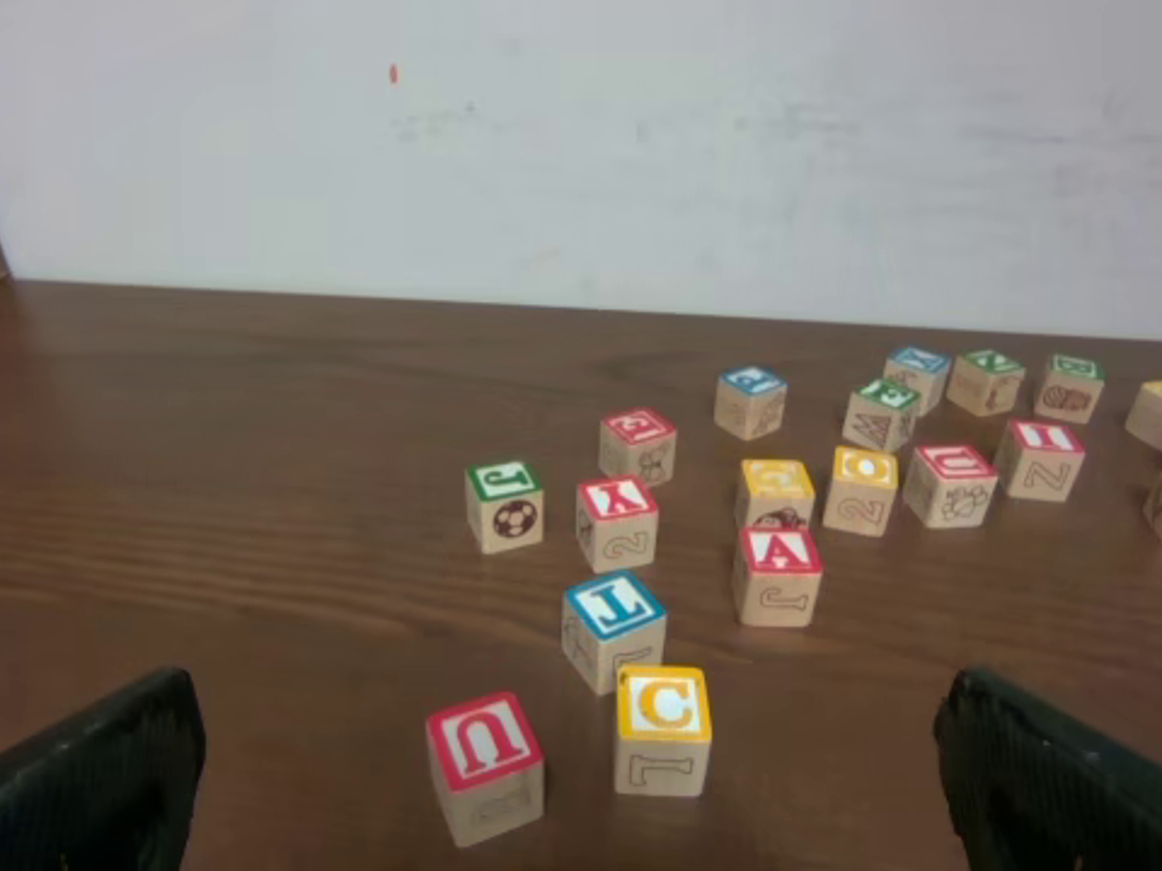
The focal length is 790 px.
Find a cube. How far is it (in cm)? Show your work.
Pixel: (611, 613)
Edges: (568, 654), (656, 600)
Size in the image = √((656 - 568)² + (654 - 600)²) = 103 px
Actual size ≈ 4.1 cm
Distance from the camera = focal length · actual size / size in the image = 790 · 4.1 / 103 = 31.4 cm
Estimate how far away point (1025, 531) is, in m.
0.39
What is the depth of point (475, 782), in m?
0.23
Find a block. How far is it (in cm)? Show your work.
Pixel: (487, 753)
Edges: (433, 785), (539, 750)
Size in the image = √((539 - 433)² + (785 - 750)²) = 112 px
Actual size ≈ 3.4 cm
Distance from the camera = focal length · actual size / size in the image = 790 · 3.4 / 112 = 24.0 cm
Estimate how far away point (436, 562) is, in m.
0.36
